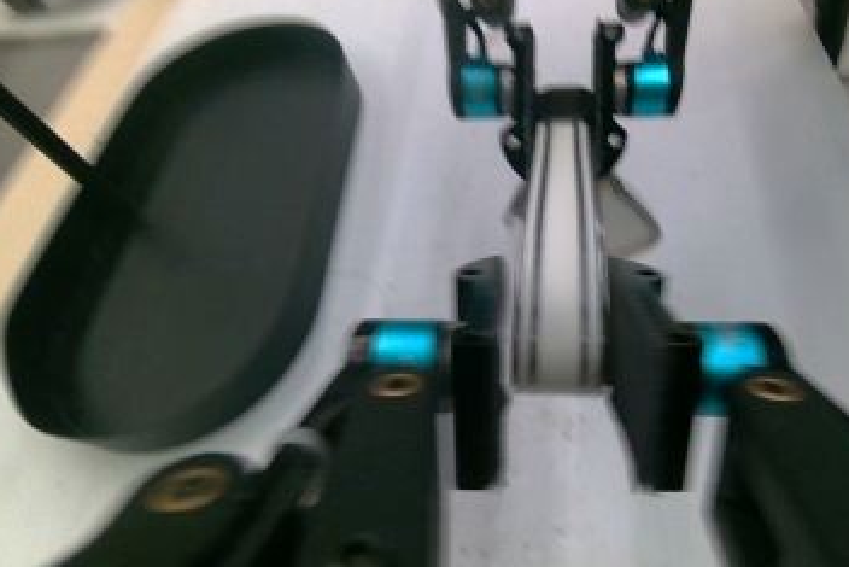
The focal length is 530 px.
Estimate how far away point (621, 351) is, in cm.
8.6
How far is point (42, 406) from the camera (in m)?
0.25
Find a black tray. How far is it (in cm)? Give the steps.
Location: (165, 312)
Edges: (88, 441), (326, 35)
Size in pixels = sqrt((326 - 88)**2 + (441 - 35)**2) = 471 px
True size ~ 28.1 cm
Depth = focal length * true size / size in pixels = 530 * 28.1 / 471 = 31.6 cm
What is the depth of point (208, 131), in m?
0.36
